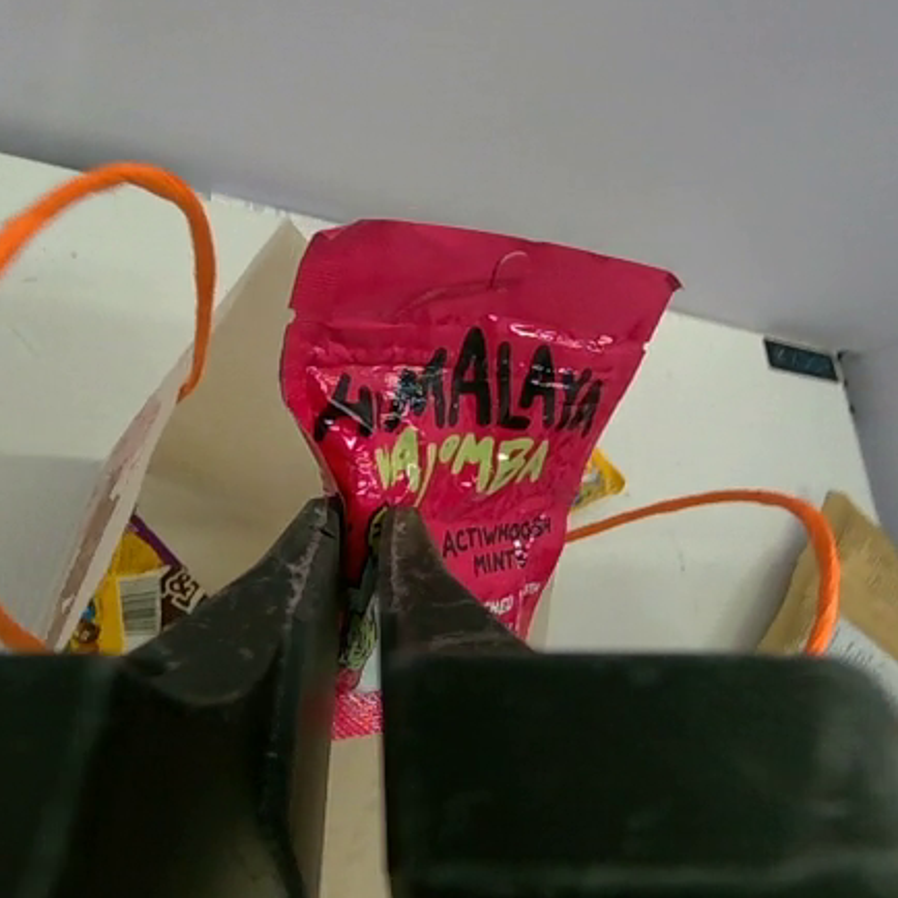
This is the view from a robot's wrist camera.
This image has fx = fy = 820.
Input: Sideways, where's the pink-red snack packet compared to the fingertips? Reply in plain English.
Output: For the fingers to line up with the pink-red snack packet, the hand should shift 1.7 centimeters right.
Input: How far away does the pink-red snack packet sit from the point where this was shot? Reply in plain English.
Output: In this image, the depth of the pink-red snack packet is roughly 15.0 centimeters.
